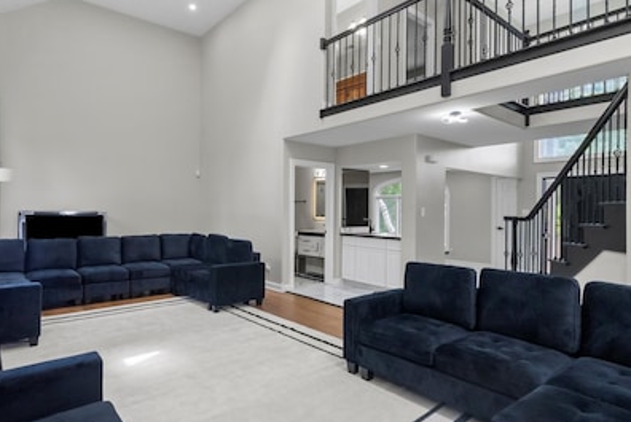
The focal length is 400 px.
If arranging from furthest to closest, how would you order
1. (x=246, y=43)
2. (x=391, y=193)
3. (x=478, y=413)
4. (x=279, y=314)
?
(x=391, y=193)
(x=246, y=43)
(x=279, y=314)
(x=478, y=413)

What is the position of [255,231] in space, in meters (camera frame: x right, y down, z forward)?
(-1.09, 0.38, 7.02)

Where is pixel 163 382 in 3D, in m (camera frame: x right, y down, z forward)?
(-1.14, 1.28, 2.83)

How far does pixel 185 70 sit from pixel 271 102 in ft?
9.07

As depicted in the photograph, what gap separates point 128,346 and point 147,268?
90.5 inches

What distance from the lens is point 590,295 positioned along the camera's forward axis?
2666mm

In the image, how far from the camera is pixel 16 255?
4.91 metres

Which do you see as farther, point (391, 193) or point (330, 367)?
point (391, 193)

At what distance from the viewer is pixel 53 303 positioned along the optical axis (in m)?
4.79

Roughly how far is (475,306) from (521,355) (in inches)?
23.3

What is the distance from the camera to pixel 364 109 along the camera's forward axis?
17.4 feet

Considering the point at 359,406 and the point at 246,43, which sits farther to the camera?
the point at 246,43

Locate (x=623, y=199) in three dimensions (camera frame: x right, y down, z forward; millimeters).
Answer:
(3078, -96, 4442)

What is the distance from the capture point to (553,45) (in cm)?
372

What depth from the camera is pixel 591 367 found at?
2.36 m

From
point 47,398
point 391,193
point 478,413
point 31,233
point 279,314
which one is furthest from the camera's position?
point 391,193

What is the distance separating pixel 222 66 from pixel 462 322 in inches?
266

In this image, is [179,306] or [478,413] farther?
[179,306]

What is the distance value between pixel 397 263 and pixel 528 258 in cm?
173

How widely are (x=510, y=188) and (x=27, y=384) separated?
30.8ft

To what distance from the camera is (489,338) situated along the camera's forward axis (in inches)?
109

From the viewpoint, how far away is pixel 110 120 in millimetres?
7142

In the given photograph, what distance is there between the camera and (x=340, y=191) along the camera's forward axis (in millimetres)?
7281
